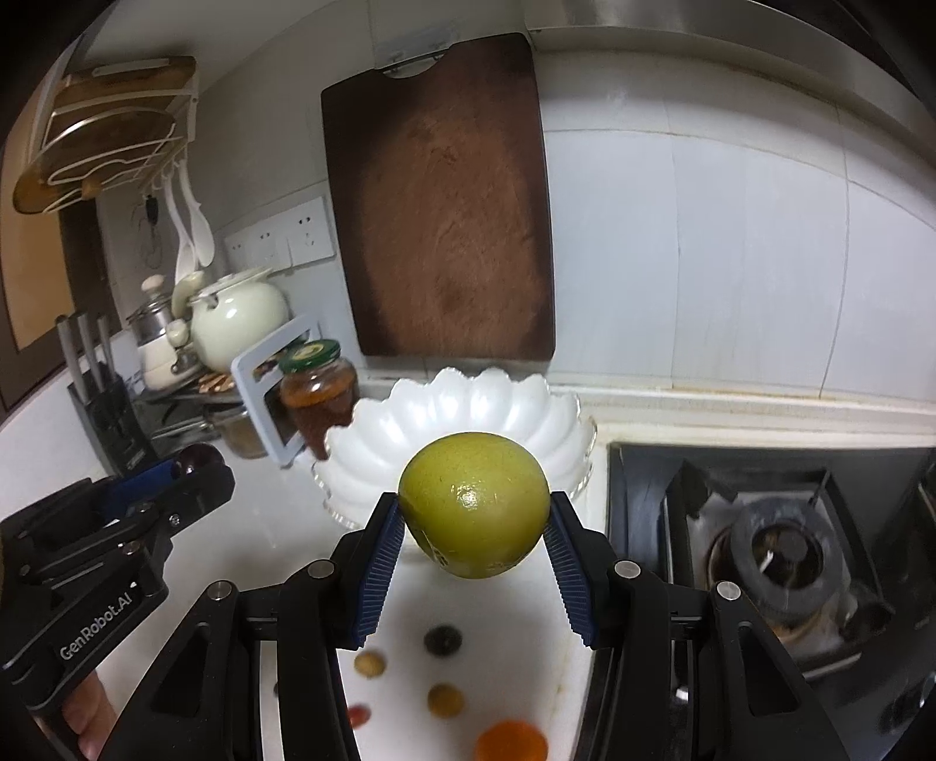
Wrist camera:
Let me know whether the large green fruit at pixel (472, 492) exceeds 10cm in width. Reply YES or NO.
NO.

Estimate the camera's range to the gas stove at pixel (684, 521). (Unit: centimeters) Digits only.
24.2

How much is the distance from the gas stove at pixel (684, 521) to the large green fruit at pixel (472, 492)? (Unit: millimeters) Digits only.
235

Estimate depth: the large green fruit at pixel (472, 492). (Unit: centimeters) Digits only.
9.6

